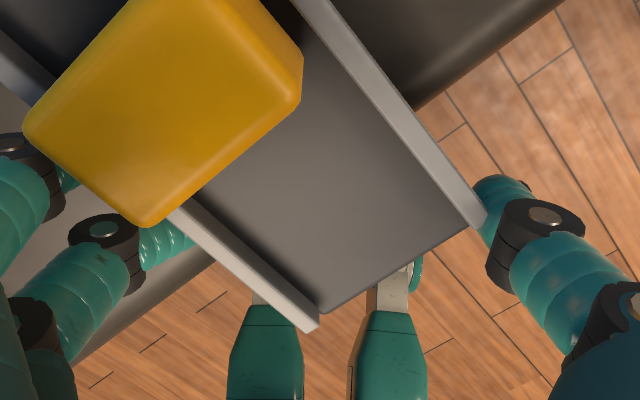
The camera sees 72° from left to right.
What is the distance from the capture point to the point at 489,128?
1104 mm

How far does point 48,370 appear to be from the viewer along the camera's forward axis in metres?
0.07

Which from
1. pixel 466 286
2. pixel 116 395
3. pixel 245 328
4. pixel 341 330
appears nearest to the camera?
pixel 245 328

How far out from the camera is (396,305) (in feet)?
2.32

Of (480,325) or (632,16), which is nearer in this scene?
(632,16)

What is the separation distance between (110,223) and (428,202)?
0.275 ft

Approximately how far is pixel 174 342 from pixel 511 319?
3.619 feet

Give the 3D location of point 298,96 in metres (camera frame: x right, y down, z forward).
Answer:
(-0.004, -0.018, 0.076)

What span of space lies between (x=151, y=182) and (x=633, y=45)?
1238 millimetres

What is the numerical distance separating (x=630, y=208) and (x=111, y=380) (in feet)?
5.69

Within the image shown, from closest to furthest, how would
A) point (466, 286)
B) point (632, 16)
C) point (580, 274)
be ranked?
point (580, 274) → point (632, 16) → point (466, 286)

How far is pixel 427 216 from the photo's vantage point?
0.13 metres

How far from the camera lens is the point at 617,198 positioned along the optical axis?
121.1 centimetres

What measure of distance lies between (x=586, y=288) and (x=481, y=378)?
1.70 metres

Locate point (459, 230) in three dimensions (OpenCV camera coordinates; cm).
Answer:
(4.1, 0.9, 12.9)

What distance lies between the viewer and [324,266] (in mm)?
135

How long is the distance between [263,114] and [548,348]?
1711mm

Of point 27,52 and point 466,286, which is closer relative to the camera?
point 27,52

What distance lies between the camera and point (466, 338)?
4.840ft

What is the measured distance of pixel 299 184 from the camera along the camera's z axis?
12.0 cm

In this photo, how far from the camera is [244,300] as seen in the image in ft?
4.52

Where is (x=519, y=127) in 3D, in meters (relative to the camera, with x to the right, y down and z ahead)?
(0.496, -0.180, 1.104)

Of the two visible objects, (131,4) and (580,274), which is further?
(580,274)
